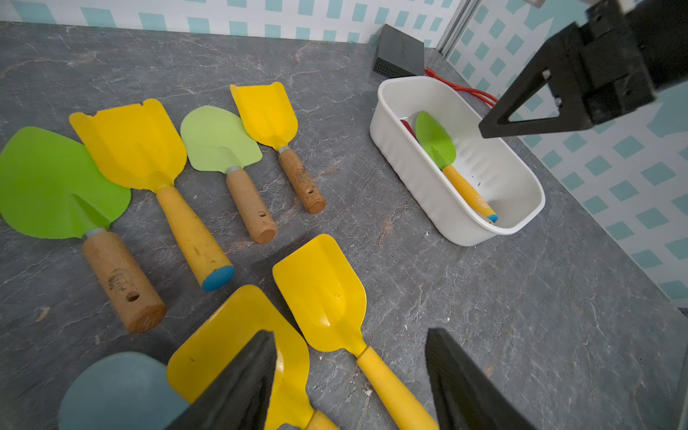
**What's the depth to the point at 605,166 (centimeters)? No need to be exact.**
approximately 48 centimeters

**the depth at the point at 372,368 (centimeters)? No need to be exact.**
approximately 20 centimeters

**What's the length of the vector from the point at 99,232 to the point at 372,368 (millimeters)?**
approximately 235 millimeters

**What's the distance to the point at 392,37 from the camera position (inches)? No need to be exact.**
approximately 21 inches

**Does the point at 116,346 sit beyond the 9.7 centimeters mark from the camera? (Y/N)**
Y

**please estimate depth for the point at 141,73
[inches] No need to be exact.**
approximately 12 inches

